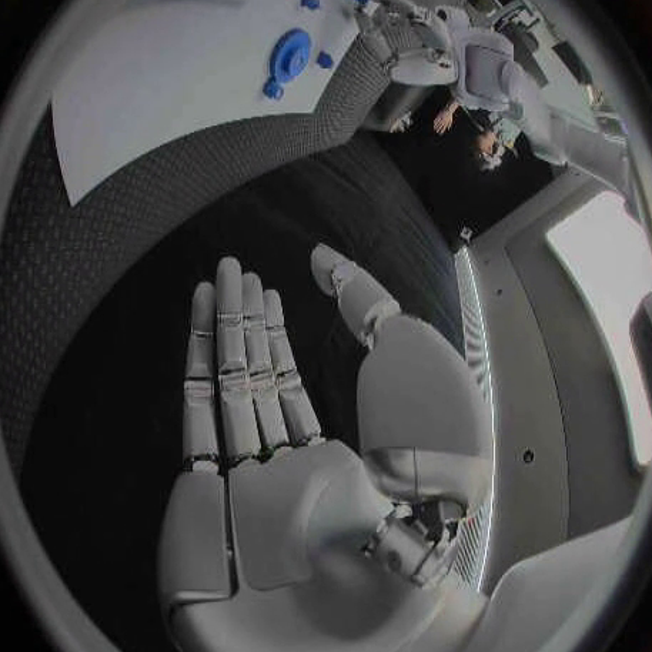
(1) What's the camera's distance to the point at [236, 159]? [m]
Solution: 0.23m
(2) Compute the depth of the point at [445, 238] in camera coordinates. [m]
Solution: 2.56m
(3) what depth is the point at [404, 171] at
[m]
Solution: 2.28m
(4) Distance between the point at [327, 116] and the point at [236, 159] please
[m]
Solution: 0.27m
